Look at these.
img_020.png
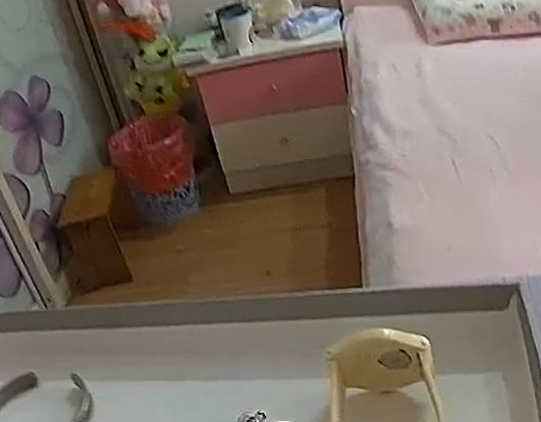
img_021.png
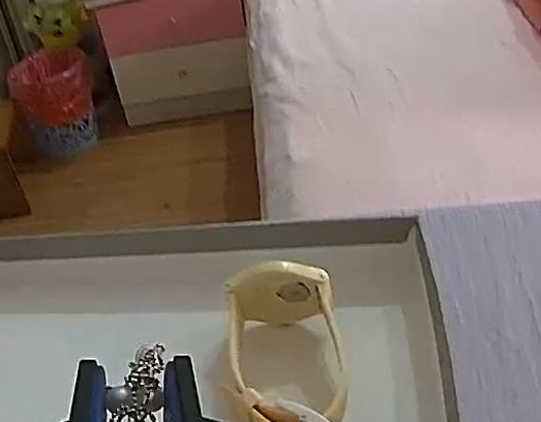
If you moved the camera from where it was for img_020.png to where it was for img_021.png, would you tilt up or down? down
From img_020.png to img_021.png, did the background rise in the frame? yes
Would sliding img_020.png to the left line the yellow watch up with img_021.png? yes
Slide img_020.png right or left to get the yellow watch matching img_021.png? left
